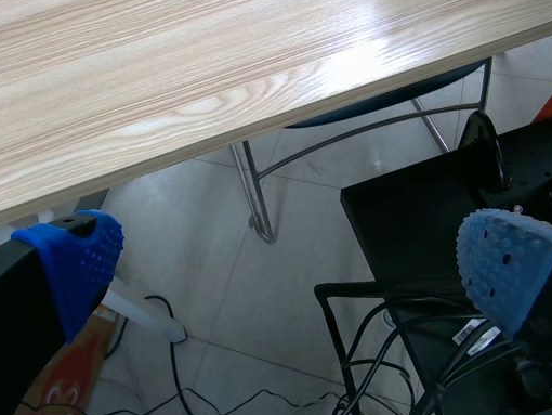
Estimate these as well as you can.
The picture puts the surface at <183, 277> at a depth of 102.9 cm.
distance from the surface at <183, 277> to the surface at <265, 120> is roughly 79.1 cm
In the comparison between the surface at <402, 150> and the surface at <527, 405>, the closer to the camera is the surface at <527, 405>.
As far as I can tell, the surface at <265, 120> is 30.6 cm from the camera.
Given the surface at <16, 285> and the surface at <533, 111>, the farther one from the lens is the surface at <533, 111>.
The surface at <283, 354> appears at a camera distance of 92.9 cm.
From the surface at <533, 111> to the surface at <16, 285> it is 127.9 cm.
